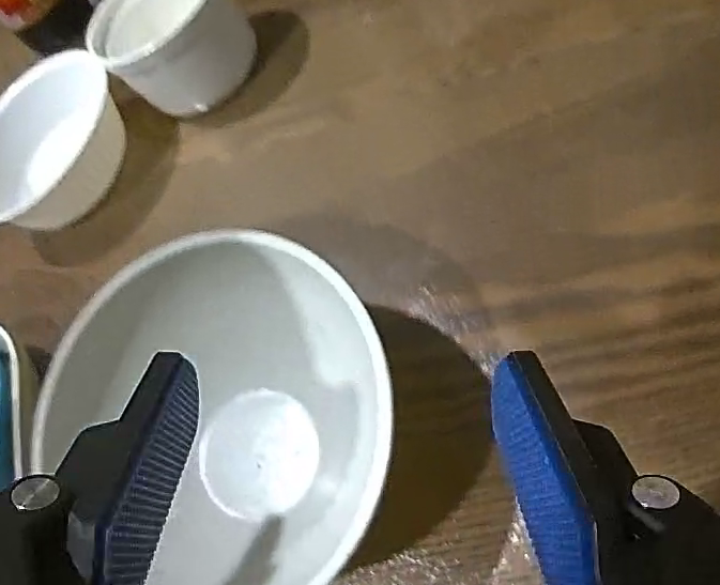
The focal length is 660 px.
(1) Depth comparison between the large white bowl at x=247, y=320 and the spot at pixel x=115, y=9: which is farther?
Solution: spot at pixel x=115, y=9
(2) I want to know how far the spot at pixel x=272, y=103 is from the camera. Give it in inches. Roughly is fine.
Solution: 13
(3) how far away is the spot at pixel x=128, y=584 from the camera in this shot
Give it in inches. Roughly is fine.
Solution: 3
(4) distance from camera to the spot at pixel x=57, y=443 in inches? Roughly is fine.
Solution: 9
